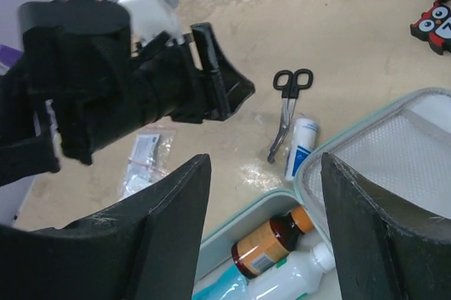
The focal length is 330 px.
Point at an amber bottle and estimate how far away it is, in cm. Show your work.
Location: (274, 239)
Edge pixels: (261, 225), (283, 257)
Apparent size = √((283 − 261)² + (257 − 225)²) = 39 px
Actual size ≈ 4.1 cm
Distance = focal length × actual size ÷ apparent size = 330 × 4.1 ÷ 39 = 34.7 cm
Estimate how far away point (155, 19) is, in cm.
29.8
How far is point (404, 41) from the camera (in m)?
0.44
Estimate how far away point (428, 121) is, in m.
0.35
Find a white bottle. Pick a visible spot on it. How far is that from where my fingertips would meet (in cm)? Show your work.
Where the fingertips would meet: at (263, 161), depth ≈ 14.9 cm
White bottle: at (295, 277), depth ≈ 34.1 cm
Ahead = object depth − fingertip depth = 34.1 − 14.9 = 19.2 cm
Right of the fingertips ≈ 3.1 cm
Down from the fingertips ≈ 14.3 cm
Straight-line distance = √(ahead² + right² + down²) = √(19.2² + 3.1² + 14.3²) = 24.1 cm
